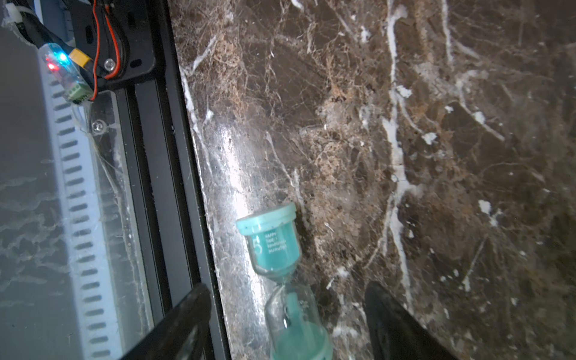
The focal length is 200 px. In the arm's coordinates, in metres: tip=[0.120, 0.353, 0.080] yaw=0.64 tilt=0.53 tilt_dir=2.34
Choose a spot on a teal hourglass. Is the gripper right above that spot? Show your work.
Teal hourglass: at (274, 246)
Where the gripper would land: (292, 265)
Gap right in the image ≈ -0.012 m
Gap up in the image ≈ 0.013 m
Image right, in the arm's axes = (cos(yaw), sin(yaw)) = (cos(0.64), sin(0.64)) = (0.802, 0.597)
Image up, in the arm's axes = (-sin(yaw), cos(yaw)) = (-0.597, 0.802)
Move = gap right × image right + gap up × image up = -0.012 × (0.802, 0.597) + 0.013 × (-0.597, 0.802) = (-0.017, 0.003) m
Goal = tip + move = (0.120, 0.353) + (-0.017, 0.003) = (0.103, 0.356) m
Distance to move = √((-0.017)² + 0.003²) = 0.017 m
Lined up (within 0.02 m)? 0.017 < 0.02, so yes
